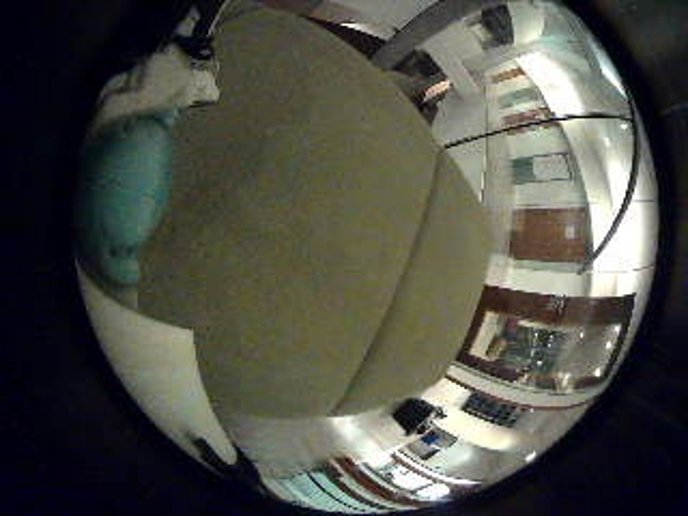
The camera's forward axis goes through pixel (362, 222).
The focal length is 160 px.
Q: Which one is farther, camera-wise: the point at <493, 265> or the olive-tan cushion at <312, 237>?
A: The point at <493, 265>
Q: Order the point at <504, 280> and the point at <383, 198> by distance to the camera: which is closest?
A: The point at <383, 198>
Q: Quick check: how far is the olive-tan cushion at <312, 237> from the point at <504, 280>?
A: 2.012m
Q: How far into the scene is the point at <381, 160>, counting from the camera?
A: 0.258m
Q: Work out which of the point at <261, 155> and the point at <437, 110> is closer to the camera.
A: The point at <261, 155>
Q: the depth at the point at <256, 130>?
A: 0.152m
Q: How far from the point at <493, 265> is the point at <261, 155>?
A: 2.079m
